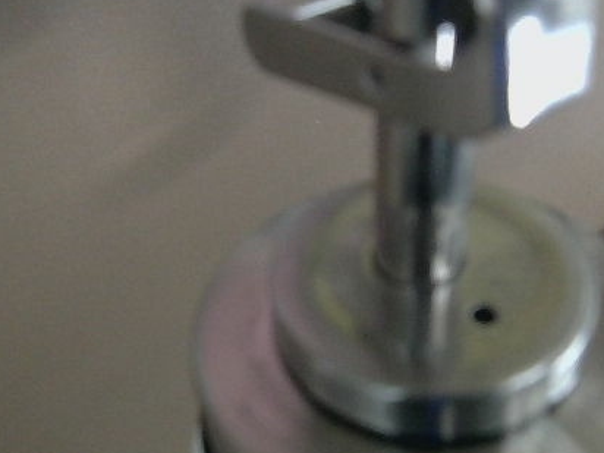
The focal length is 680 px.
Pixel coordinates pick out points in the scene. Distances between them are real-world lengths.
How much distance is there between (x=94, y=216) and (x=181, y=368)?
109mm

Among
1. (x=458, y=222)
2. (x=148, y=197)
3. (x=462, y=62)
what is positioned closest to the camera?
(x=462, y=62)

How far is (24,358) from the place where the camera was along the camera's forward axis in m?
0.271

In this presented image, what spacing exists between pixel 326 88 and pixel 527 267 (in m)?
0.046

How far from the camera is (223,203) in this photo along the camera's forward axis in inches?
12.02

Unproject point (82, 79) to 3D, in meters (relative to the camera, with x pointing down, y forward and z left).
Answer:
(-0.049, 0.232, 0.073)

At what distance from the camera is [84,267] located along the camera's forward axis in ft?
0.884

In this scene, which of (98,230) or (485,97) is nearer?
(485,97)

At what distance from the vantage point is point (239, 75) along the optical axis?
0.278 metres

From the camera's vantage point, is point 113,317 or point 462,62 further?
point 113,317

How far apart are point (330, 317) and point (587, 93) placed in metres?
0.470

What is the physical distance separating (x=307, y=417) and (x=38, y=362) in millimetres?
202

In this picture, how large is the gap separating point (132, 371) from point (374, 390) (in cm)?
24.0

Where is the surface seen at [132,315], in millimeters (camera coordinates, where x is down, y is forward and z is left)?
(39, 300, 74)

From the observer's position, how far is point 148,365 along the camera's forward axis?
322mm

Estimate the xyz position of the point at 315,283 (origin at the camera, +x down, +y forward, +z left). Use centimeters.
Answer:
(1.0, 11.2, -0.2)

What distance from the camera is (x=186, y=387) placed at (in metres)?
0.348

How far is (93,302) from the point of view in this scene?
281mm

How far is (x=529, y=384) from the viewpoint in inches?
3.86

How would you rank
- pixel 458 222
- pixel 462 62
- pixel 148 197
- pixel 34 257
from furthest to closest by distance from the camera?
pixel 148 197, pixel 34 257, pixel 458 222, pixel 462 62

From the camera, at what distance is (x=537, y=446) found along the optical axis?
0.327 feet

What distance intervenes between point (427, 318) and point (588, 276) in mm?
31

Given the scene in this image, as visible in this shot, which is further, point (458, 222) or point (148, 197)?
point (148, 197)
